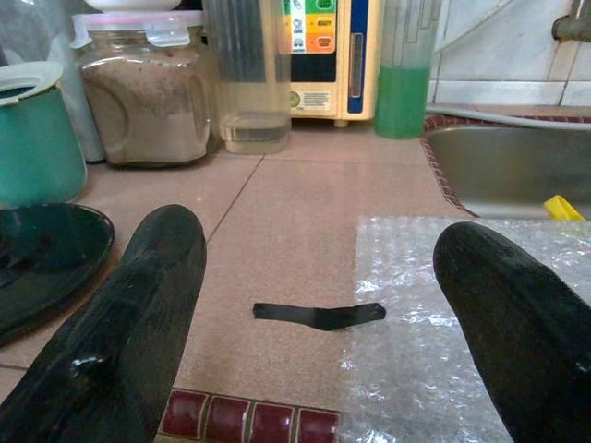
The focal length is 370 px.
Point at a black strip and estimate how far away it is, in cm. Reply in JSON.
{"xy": [318, 316], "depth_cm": 21.5}
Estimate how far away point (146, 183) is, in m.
0.39
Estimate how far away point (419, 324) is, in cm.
18.7
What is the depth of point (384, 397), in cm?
15.7
